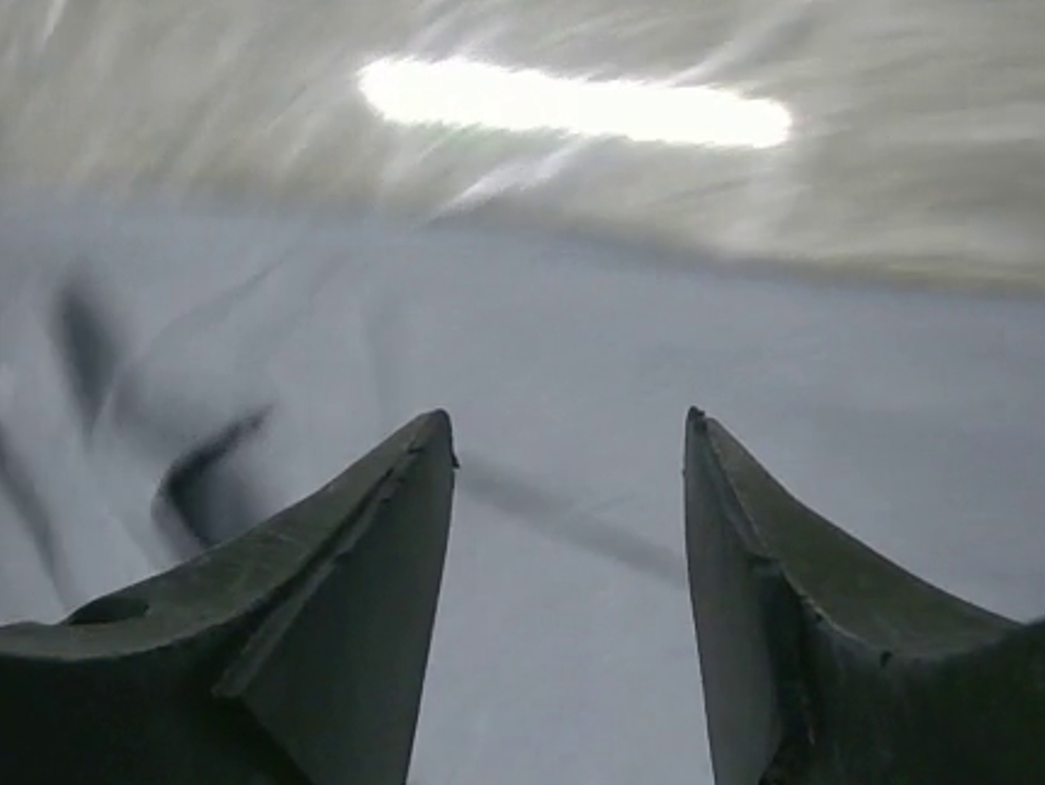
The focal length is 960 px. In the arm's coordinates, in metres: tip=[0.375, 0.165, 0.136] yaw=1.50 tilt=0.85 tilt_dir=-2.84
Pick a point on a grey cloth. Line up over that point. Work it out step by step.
Grey cloth: pixel (13, 365)
Where the gripper would land: (756, 343)
Error right in the image ≈ -0.292 m
Error up in the image ≈ -0.022 m
Image right, in the arm's axes = (cos(yaw), sin(yaw)) = (cos(1.50), sin(1.50)) = (0.071, 0.997)
Image up, in the arm's axes = (-sin(yaw), cos(yaw)) = (-0.997, 0.071)
Move = error right * image right + error up * image up = -0.292 * (0.071, 0.997) + (-0.022) * (-0.997, 0.071) = (0.001, -0.293) m
Goal = tip + move = (0.375, 0.165) + (0.001, -0.293) = (0.376, -0.128) m
Distance to move = sqrt(0.001^2 + (-0.293)^2) = 0.293 m
Already lined up (within 0.02 m)? 0.293 >= 0.02, so no
